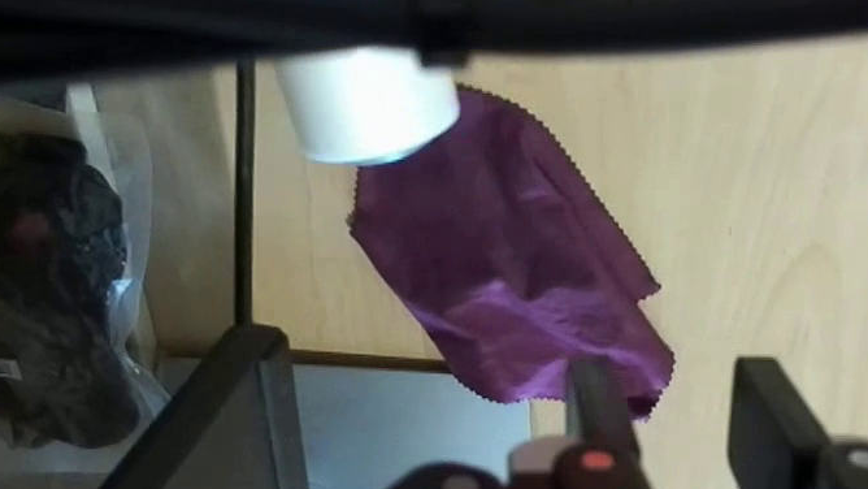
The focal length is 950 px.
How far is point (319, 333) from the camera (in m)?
0.492
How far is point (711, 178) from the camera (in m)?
0.407
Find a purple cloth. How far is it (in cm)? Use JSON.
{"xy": [499, 250], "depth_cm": 43.7}
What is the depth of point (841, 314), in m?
0.433
